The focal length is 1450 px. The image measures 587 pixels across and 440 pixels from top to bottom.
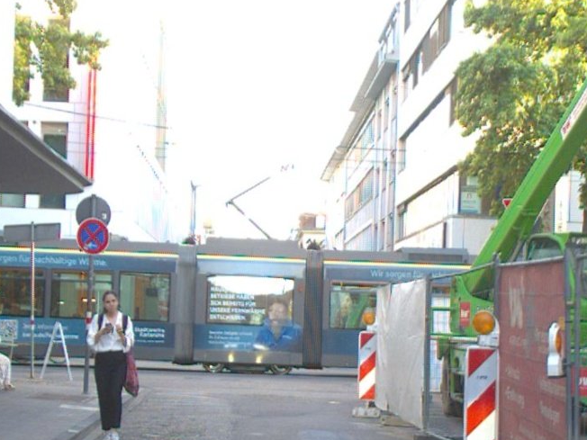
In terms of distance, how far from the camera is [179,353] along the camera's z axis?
3882 cm

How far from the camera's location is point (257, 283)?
128 feet

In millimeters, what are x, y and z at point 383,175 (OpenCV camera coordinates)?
(4821, -2203, 77917)

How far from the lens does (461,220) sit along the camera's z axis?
50.2m

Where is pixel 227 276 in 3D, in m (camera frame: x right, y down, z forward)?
(-1.76, 1.45, 38.82)

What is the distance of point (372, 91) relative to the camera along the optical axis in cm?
7998

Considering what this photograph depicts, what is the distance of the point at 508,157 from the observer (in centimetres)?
4630

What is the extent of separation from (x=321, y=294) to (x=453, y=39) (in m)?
16.0

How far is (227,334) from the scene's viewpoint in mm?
38830

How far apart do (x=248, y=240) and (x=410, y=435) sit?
67.8 ft

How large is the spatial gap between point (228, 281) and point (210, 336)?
4.94 feet

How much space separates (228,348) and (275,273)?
7.66 ft

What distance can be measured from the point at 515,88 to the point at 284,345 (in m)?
10.7

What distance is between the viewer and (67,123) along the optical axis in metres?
50.0

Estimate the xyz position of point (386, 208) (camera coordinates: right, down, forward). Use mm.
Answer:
(4533, -541, 70644)

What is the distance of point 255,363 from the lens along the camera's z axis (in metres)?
39.1

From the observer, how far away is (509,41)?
46050 millimetres

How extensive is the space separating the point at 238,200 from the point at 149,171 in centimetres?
2123
